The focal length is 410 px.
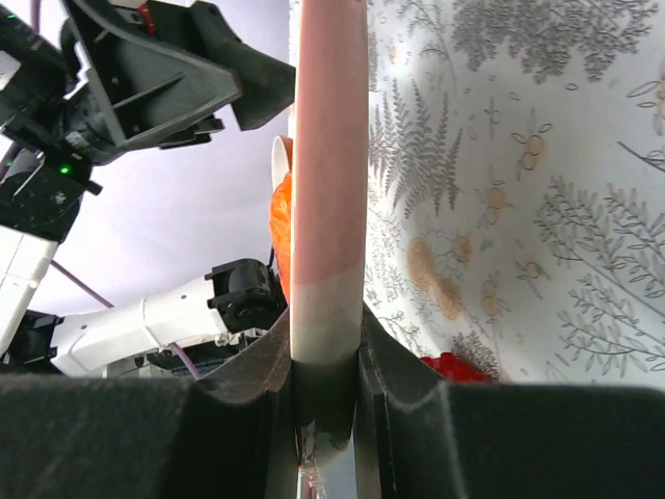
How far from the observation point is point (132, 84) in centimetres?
24.0

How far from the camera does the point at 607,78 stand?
5.85 inches

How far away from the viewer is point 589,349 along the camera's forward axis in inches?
6.70

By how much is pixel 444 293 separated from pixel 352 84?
0.696ft

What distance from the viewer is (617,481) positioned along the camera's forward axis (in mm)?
29

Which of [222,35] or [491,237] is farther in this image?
[222,35]

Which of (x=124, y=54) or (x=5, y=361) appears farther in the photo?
(x=5, y=361)

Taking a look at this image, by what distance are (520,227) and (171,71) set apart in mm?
206

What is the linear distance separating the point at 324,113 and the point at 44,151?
32.7cm

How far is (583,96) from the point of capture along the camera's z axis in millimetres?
159

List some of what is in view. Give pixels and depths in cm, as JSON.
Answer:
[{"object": "plate", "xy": [327, 156], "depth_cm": 8.5}]

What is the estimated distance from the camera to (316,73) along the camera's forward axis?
0.085m

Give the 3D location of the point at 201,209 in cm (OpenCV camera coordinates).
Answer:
(-25.1, -8.5, 77.7)

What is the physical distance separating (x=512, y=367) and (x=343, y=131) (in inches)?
7.25

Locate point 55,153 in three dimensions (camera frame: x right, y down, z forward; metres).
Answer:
(-0.222, -0.081, 0.324)

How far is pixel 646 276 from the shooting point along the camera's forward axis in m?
0.144

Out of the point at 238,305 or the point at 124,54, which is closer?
the point at 124,54

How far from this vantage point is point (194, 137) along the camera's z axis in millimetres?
289
